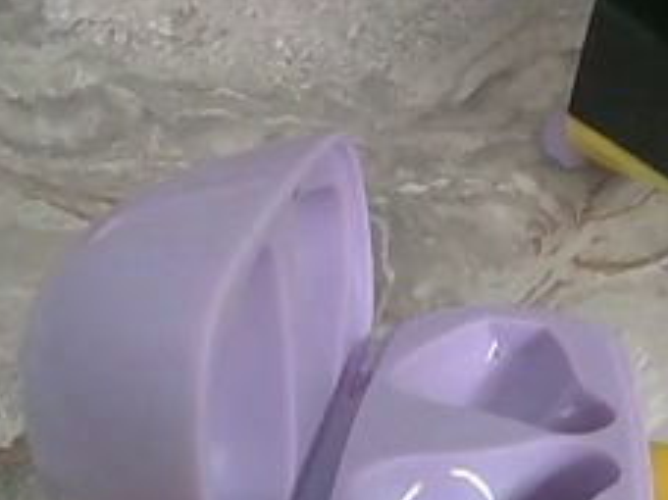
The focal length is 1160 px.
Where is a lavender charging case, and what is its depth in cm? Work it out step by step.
Position in the image: (436, 483)
Edge pixels: (36, 466), (648, 466)
Apparent size = 648 - 36 = 612 px
Real size: about 3.4 cm
Depth = focal length * real size / apparent size = 1160 * 3.4 / 612 = 6.4 cm
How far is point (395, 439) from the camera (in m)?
0.067
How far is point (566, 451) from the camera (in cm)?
6.7
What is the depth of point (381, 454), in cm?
6.5
